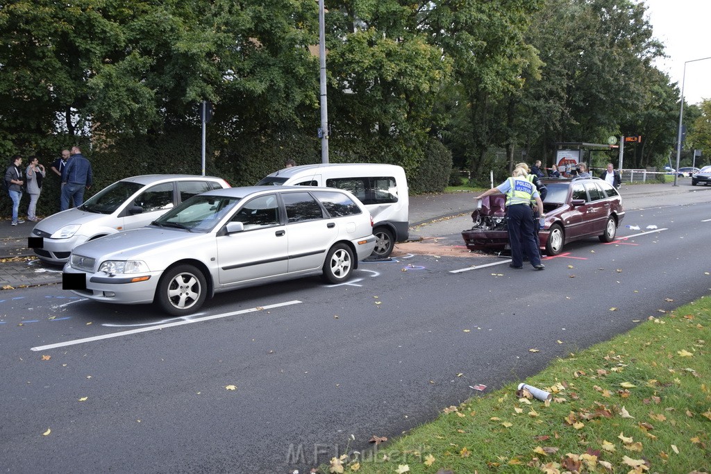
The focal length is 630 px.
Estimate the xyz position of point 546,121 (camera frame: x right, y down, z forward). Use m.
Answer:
(9.73, -5.90, 31.89)

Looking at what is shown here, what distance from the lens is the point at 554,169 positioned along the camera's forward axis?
997 inches

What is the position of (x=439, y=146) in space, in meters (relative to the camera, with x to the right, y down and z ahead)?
(3.56, -3.87, 26.64)

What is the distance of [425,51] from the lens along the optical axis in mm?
20469

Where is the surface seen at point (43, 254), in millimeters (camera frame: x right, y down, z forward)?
(-5325, 296, 10695)

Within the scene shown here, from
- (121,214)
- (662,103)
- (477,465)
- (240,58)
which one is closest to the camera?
(477,465)

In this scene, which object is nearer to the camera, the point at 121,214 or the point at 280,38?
the point at 121,214

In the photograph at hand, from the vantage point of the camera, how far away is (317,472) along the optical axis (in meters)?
3.90

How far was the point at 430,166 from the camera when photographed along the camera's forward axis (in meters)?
26.1

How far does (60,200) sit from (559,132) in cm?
2936

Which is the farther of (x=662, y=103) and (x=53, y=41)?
(x=662, y=103)

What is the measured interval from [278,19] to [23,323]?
12.1m

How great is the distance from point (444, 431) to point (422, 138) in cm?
2201

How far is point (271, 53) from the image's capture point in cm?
1805

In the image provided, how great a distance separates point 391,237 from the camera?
12180 mm

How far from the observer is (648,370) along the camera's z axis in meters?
5.26

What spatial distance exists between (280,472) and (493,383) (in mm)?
2212

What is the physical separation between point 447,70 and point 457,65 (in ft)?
10.2

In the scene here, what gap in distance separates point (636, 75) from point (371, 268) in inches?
1187

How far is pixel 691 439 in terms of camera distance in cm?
398

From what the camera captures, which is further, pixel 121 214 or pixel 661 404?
pixel 121 214

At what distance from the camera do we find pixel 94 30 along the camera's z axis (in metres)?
14.7

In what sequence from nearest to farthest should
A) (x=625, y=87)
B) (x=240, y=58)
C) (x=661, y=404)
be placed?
1. (x=661, y=404)
2. (x=240, y=58)
3. (x=625, y=87)
